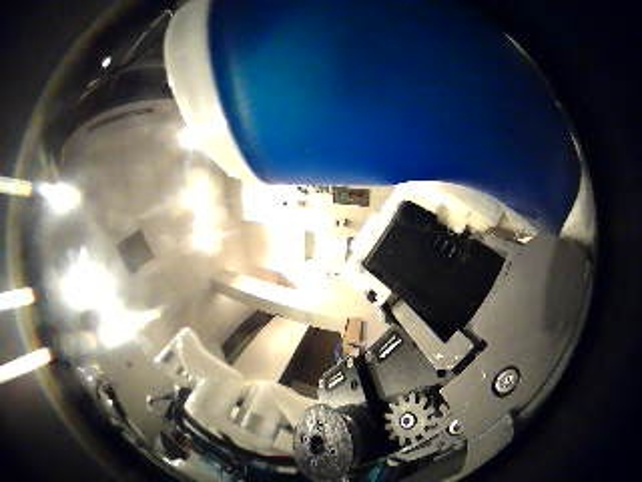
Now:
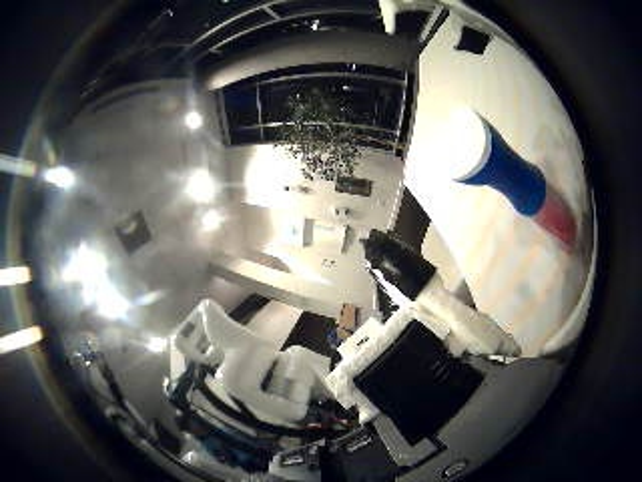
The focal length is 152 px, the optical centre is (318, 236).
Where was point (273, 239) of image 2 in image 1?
[276, 254]
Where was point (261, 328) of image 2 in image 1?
[263, 346]
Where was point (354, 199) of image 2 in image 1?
[353, 210]
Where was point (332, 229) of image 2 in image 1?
[333, 241]
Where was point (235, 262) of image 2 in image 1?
[236, 278]
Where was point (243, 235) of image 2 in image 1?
[245, 251]
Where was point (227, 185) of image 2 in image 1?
[227, 201]
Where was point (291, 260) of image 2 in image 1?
[294, 274]
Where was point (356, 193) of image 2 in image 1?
[354, 204]
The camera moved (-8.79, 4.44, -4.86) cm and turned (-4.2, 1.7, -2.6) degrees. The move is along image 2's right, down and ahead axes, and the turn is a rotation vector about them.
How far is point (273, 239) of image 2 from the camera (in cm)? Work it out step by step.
Same point in image 1: (276, 254)
Lens distortion: small
With the camera's turn undone = (276, 254) rotated by (4.2, -1.7, 2.6) degrees = (271, 241)
Parallax in x = 271 - 273 = -2 px, too small to triangulate
Estimated depth ~ 422.9 cm
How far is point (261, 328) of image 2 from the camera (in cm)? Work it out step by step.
Same point in image 1: (263, 346)
Lens distortion: too large to triangulate
Estimated depth ~ 365.0 cm
